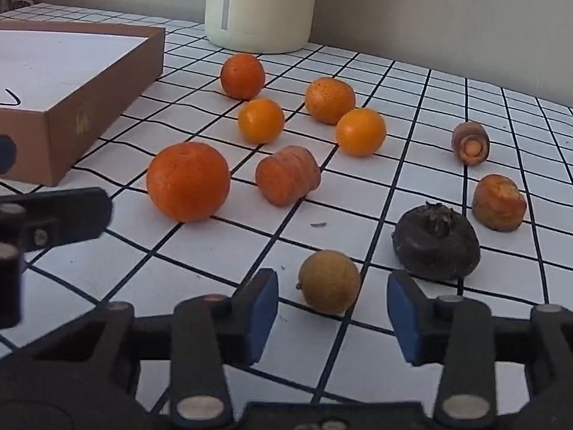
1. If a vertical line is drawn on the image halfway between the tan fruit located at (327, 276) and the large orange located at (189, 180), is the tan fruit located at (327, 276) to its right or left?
Right
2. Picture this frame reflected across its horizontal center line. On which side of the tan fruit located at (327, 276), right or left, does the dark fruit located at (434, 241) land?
Right
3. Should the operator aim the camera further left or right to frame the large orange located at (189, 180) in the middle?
Left
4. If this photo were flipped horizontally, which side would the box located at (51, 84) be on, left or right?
Right
